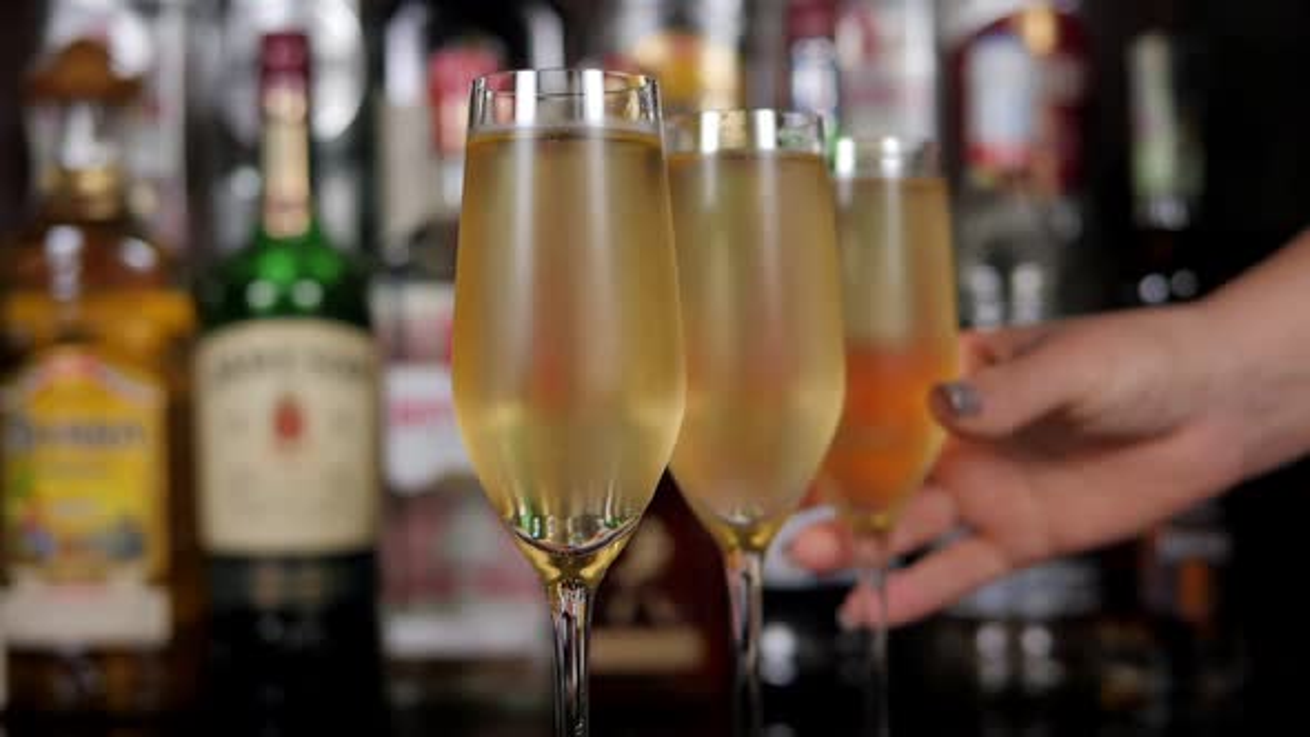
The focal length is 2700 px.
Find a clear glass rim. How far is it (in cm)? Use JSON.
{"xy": [567, 76], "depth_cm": 73.5}
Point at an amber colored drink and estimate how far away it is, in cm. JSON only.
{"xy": [569, 336], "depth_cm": 72.0}
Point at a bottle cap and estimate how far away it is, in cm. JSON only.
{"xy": [81, 76], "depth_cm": 111.9}
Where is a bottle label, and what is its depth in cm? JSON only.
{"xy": [287, 438], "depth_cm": 106.8}
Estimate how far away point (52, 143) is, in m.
1.120
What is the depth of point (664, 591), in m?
1.093
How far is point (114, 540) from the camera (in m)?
1.078
